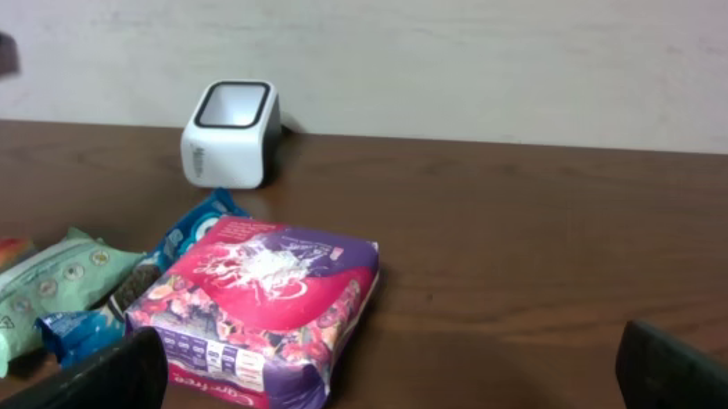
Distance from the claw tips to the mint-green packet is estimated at 31 cm.
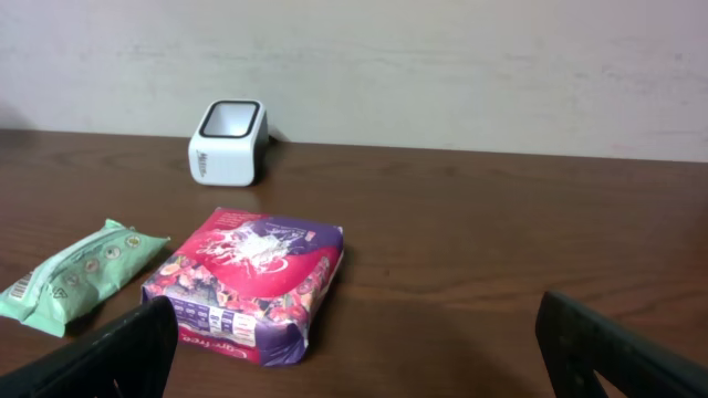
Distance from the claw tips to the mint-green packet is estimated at 31 cm.
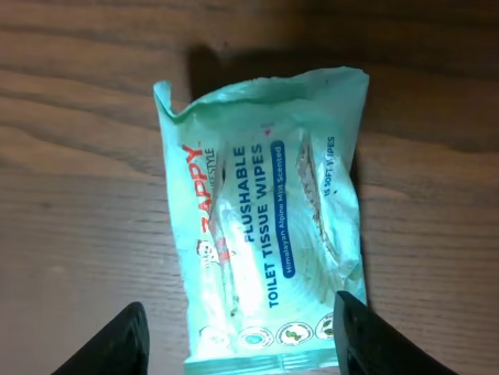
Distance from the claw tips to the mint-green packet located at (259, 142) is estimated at 6 cm.
